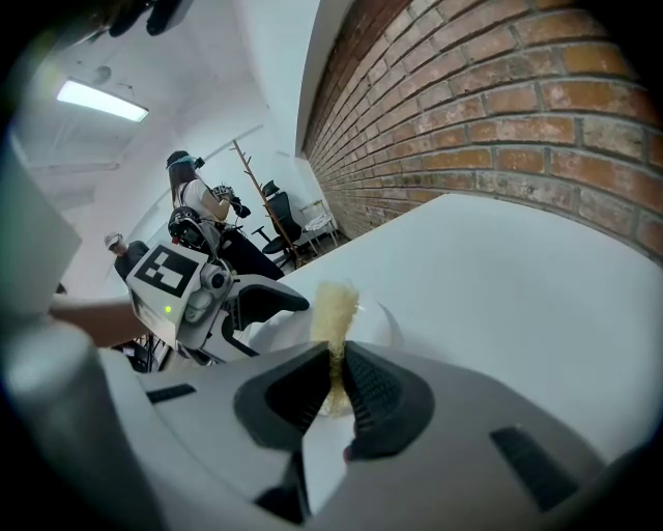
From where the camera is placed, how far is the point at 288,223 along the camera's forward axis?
6.795 ft

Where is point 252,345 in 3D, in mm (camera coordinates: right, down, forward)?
(-136, 133, 217)

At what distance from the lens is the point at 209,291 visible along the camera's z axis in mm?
143

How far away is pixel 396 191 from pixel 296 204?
204.8cm

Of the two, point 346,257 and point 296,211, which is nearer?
point 346,257

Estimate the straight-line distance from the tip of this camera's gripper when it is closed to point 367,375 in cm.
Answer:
4.0

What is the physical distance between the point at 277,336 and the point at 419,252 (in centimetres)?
26.2

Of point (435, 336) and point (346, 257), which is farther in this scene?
point (346, 257)

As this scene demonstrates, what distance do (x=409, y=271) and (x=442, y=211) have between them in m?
0.225

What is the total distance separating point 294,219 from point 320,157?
120.5 cm

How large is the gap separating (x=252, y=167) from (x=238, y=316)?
2.653 meters

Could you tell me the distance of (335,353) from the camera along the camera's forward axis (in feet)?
0.327

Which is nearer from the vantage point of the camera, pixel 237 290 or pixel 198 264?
pixel 198 264

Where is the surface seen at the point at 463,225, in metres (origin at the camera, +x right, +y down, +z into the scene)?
(0.242, -0.072, 0.248)

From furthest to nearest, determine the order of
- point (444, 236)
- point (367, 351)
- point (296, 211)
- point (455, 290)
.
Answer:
point (296, 211), point (444, 236), point (455, 290), point (367, 351)

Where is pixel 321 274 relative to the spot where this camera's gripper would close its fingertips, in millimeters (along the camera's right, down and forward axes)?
(-24, -31, 205)

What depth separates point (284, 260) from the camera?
2.377m

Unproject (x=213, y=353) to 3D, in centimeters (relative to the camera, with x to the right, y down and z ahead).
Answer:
(-11.6, 8.5, 11.3)

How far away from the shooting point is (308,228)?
7.067 feet

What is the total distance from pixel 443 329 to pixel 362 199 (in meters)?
1.083

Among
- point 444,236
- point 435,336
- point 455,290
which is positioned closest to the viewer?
point 435,336

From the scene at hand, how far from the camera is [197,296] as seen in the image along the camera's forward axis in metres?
0.130

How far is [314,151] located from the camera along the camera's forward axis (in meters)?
1.548

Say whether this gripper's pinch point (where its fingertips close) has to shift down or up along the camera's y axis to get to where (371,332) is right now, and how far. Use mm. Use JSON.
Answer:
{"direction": "down", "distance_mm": 23}

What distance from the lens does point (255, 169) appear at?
2040mm

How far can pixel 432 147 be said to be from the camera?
35.9cm

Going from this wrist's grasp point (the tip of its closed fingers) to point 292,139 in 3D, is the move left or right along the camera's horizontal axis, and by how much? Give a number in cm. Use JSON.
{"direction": "left", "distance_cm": 48.9}
